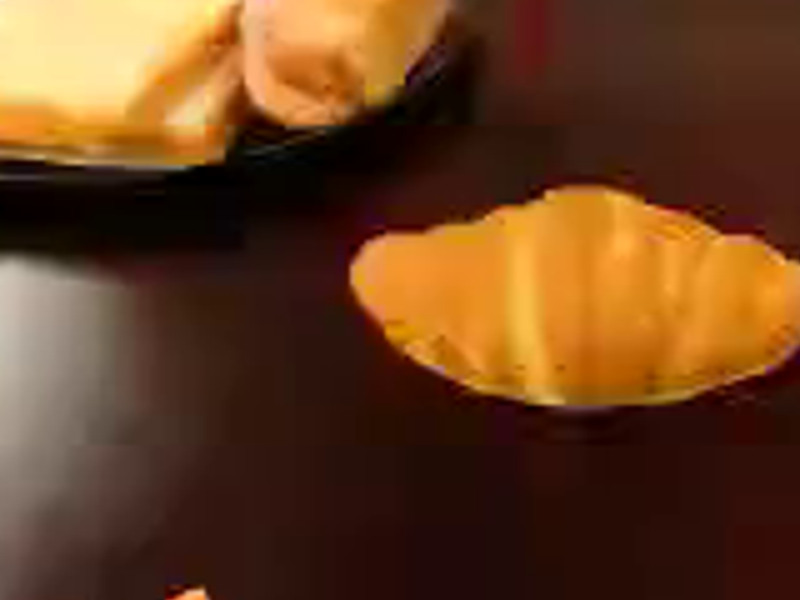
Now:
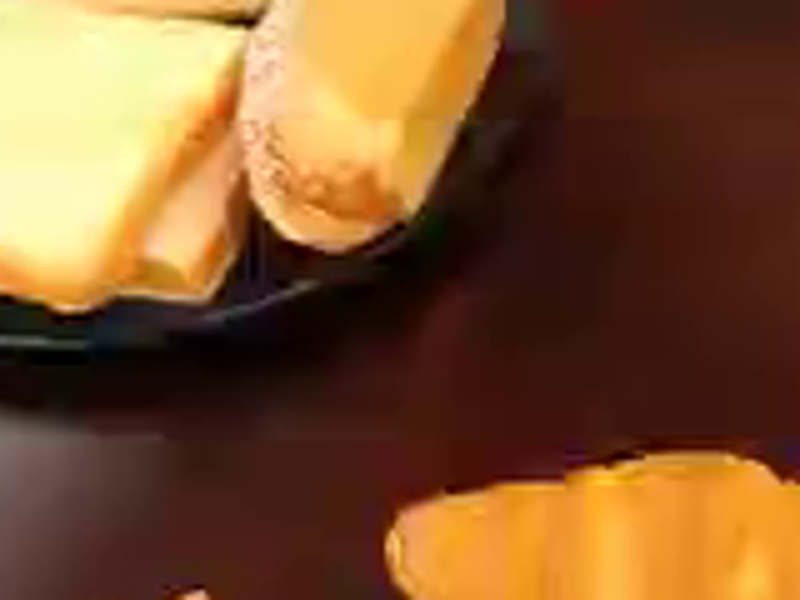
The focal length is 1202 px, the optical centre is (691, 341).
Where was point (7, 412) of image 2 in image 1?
[38, 260]
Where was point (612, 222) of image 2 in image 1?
[535, 124]
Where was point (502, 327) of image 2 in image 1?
[445, 185]
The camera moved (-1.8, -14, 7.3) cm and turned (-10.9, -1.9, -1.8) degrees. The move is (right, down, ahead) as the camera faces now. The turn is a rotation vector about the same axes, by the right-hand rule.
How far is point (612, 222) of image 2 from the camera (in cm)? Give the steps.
Same point in image 1: (535, 124)
Lens distortion: small
Corrected for the turn = (535, 124) rotated by (10.9, 1.9, 1.8) degrees = (579, -127)
Shift in y = -127 - 222 = -349 px
Pixels from centre = -127 - 341 = -468 px
Depth = (focal length * move down - pixels from centre * move ahead) / shift = (1202 * (-14) - (-468) * 7.3) / (-349) = (-16828 - (-3416.4)) / (-349) = -13411.6 / (-349) = 38.4 cm
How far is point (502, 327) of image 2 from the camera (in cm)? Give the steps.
Same point in image 1: (445, 185)
Lens distortion: small
Corrected for the turn = (445, 185) rotated by (10.9, 1.9, 1.8) degrees = (485, -62)
Shift in y = -62 - 327 = -389 px
Pixels from centre = -62 - 341 = -403 px
Depth = (focal length * move down - pixels from centre * move ahead) / shift = (1202 * (-14) - (-403) * 7.3) / (-389) = (-16828 - (-2941.9)) / (-389) = -13886.1 / (-389) = 35.7 cm
